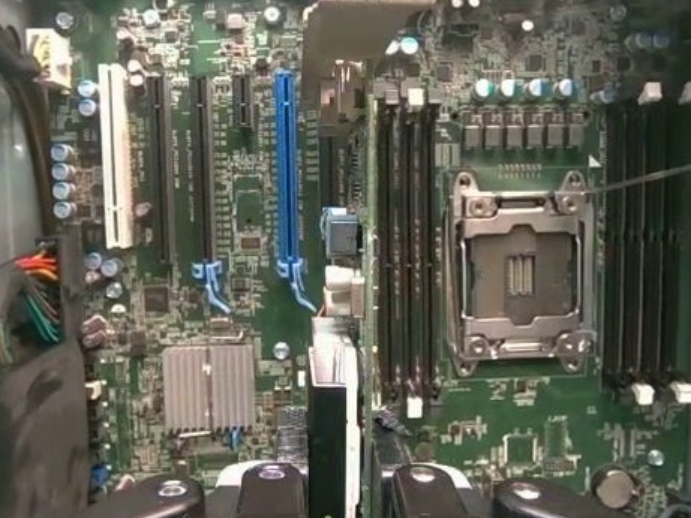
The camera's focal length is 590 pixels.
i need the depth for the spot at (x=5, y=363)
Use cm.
21.9 cm.
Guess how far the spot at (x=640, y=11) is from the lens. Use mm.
296 mm.
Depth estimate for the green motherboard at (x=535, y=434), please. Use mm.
314 mm.
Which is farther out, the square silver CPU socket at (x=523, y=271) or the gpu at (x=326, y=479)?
The square silver CPU socket.
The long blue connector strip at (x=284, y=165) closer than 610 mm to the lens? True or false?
True.
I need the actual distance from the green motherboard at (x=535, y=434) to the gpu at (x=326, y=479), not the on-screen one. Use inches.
8.8 in.
